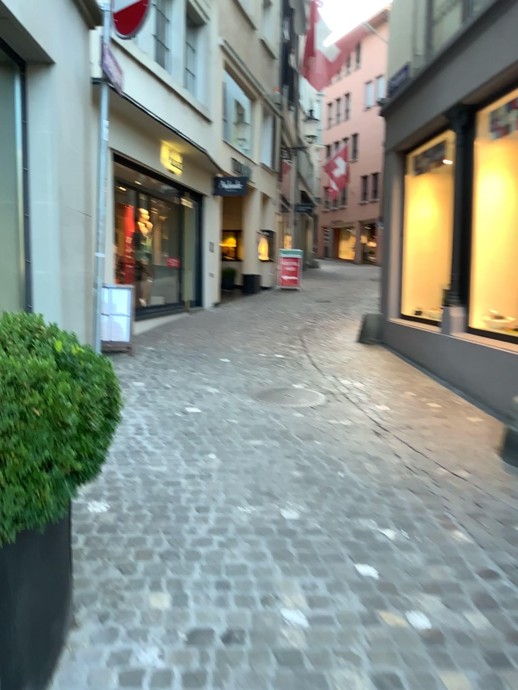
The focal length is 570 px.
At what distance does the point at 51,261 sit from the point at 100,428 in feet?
8.52

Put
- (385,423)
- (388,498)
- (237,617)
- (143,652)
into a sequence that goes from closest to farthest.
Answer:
(143,652)
(237,617)
(388,498)
(385,423)

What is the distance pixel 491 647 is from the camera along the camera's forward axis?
2.01m

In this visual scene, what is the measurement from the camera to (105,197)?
4.38 m

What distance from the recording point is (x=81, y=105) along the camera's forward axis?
392 centimetres

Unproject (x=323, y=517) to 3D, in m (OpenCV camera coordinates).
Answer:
(0.34, 0.93, 2.96)

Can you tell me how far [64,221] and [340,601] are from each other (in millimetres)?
2981

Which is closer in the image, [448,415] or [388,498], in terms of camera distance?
[388,498]

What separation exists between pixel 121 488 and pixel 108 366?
69.0 inches

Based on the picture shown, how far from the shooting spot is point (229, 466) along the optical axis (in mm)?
3596

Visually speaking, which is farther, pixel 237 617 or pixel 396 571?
pixel 396 571

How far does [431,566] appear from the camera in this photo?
2535 mm

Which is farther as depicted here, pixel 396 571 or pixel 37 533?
pixel 396 571

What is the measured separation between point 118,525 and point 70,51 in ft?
9.91

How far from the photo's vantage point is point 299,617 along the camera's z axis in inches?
83.7

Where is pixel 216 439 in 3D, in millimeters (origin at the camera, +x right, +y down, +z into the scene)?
(-301, 730, 4102)

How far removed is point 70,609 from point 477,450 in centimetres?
308

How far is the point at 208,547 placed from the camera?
8.56ft

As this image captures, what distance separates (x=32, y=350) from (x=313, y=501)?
2026 mm

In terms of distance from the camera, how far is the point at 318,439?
13.8ft

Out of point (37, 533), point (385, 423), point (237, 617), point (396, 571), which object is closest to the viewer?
point (37, 533)

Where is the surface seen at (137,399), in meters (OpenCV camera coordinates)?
(-1.05, 0.54, 4.99)

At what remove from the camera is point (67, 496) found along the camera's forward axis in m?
1.46
